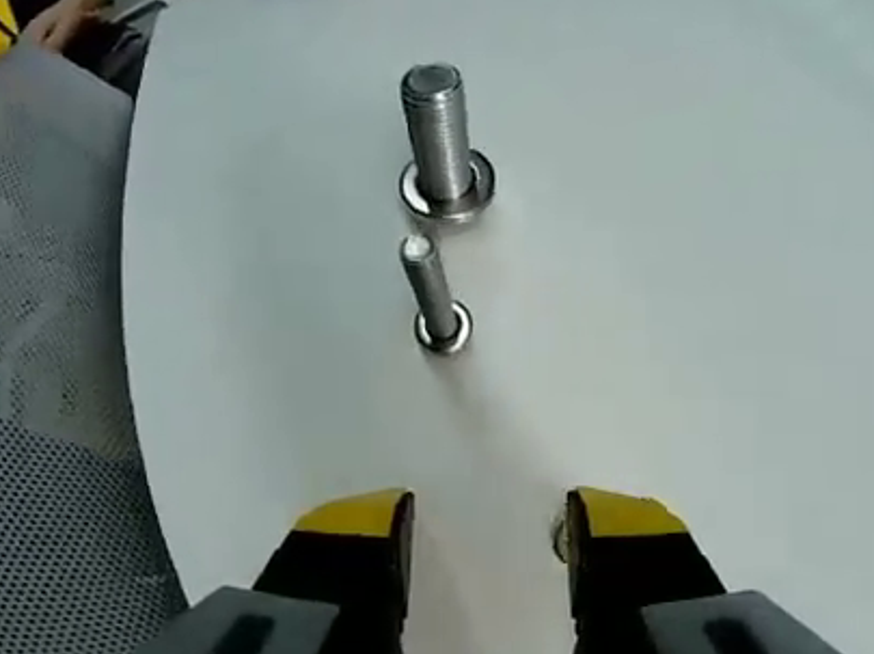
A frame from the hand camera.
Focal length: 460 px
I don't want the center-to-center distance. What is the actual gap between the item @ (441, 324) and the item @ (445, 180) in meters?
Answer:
~0.031 metres.
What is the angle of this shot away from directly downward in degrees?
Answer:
~22°.
